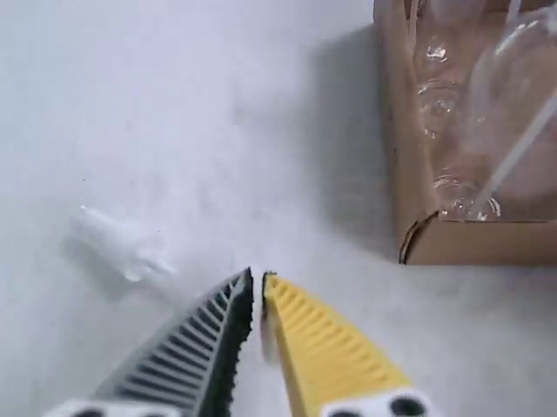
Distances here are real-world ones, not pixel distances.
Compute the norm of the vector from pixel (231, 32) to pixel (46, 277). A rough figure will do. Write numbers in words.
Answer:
one hundred seventy-two millimetres
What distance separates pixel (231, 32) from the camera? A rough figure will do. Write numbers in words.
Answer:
two hundred forty-four millimetres
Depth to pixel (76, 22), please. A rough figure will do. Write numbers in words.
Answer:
two hundred fifty-seven millimetres
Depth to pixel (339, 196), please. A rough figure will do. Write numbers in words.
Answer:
one hundred ninety-five millimetres
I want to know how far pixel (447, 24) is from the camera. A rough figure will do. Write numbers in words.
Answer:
two hundred six millimetres
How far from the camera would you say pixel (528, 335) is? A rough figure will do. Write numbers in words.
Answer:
one hundred sixty-five millimetres
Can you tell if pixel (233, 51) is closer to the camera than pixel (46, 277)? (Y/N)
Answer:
N
